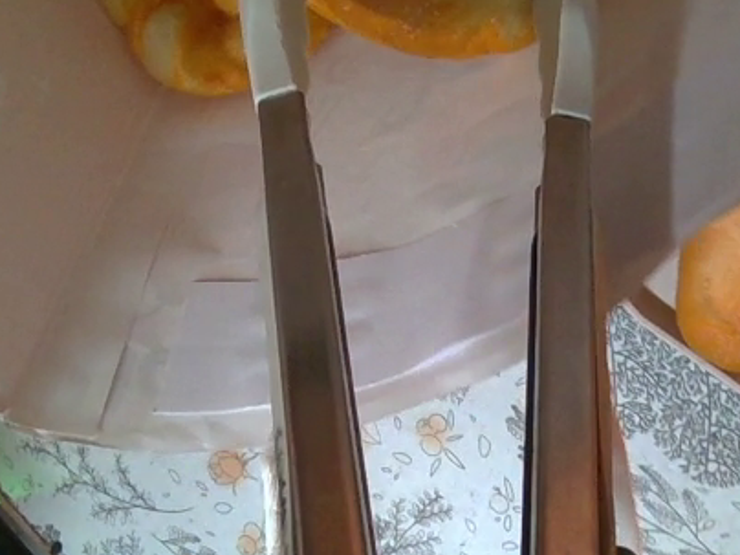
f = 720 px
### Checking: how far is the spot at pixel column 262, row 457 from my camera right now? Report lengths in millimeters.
326 mm

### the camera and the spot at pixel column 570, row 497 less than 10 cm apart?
yes

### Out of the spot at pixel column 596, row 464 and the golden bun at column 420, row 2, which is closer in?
the spot at pixel column 596, row 464

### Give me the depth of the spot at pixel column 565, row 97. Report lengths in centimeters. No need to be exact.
10 cm

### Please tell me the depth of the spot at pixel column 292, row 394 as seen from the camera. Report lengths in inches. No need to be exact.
3 in

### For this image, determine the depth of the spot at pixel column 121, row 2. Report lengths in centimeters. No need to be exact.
21 cm

